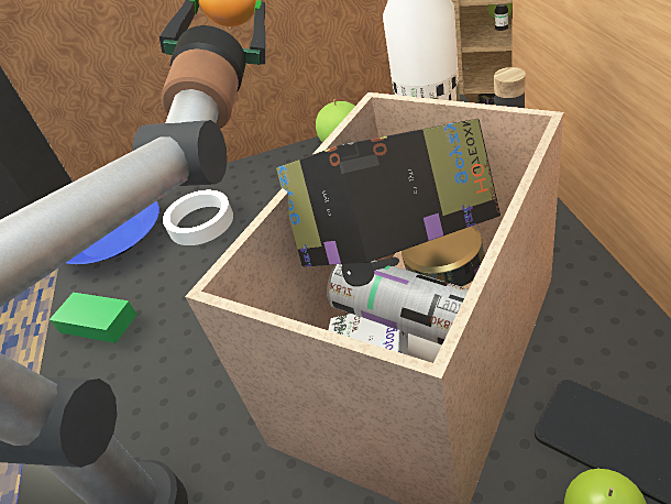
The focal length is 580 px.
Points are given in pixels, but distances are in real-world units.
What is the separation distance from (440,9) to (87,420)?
1.838ft

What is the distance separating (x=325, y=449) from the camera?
51.0cm

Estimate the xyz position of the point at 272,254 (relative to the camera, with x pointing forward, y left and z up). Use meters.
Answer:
(0.502, 0.054, -0.002)

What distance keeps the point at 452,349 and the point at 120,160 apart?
0.316 m

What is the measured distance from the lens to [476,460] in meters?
0.484

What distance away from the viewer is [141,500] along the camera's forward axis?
0.506 meters

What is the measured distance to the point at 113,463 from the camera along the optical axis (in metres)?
0.471

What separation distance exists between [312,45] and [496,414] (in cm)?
71.5

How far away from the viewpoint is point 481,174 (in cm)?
50.6

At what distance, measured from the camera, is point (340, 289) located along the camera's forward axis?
51.4 centimetres

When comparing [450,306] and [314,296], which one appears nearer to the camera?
[450,306]

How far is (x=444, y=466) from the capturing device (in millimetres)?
416

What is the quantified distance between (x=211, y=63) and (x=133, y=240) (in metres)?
0.351

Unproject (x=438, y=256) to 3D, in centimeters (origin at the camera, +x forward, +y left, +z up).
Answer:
(58.4, -10.4, -0.5)

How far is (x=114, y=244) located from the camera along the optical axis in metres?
0.863
